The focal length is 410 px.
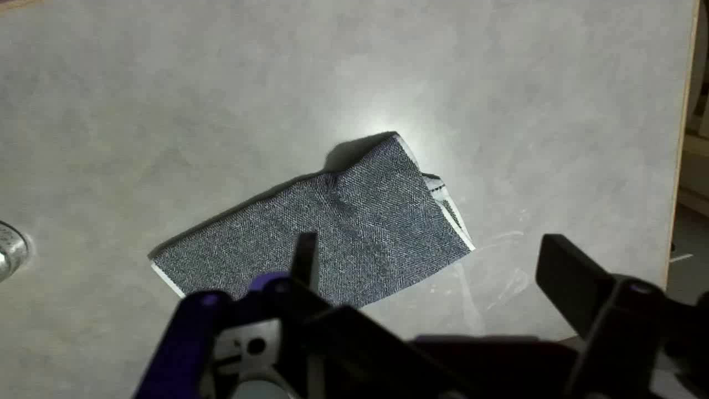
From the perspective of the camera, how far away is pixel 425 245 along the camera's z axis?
0.602m

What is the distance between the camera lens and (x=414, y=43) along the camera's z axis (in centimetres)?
51.1

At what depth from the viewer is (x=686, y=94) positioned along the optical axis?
600 mm

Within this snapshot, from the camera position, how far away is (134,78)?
0.475 meters

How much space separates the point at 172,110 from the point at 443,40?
34.8 centimetres

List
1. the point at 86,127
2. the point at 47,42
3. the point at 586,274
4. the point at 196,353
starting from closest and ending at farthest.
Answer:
the point at 196,353 → the point at 586,274 → the point at 47,42 → the point at 86,127

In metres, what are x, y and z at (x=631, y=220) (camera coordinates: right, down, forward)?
(0.463, 0.032, 0.686)

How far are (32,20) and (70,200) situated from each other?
214mm

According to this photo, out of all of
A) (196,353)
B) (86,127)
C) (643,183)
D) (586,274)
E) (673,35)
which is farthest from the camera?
(643,183)

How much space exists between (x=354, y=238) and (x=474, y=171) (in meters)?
0.203

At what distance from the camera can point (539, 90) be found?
563mm

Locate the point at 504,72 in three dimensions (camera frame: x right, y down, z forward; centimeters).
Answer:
(19.8, -17.4, 54.5)

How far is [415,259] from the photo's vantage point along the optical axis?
605 millimetres

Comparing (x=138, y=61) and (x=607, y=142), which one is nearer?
(x=138, y=61)

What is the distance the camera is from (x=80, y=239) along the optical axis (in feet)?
1.798

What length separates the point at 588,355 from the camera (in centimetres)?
8.1

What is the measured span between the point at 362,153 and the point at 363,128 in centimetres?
3.5

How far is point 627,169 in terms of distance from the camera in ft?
2.098

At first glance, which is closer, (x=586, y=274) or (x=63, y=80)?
(x=586, y=274)

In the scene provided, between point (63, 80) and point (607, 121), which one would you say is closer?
point (63, 80)

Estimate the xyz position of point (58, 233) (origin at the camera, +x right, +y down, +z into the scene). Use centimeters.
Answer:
(-39.7, 4.2, 54.1)

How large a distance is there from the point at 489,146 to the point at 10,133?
2.004ft

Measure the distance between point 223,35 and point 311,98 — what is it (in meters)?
0.124
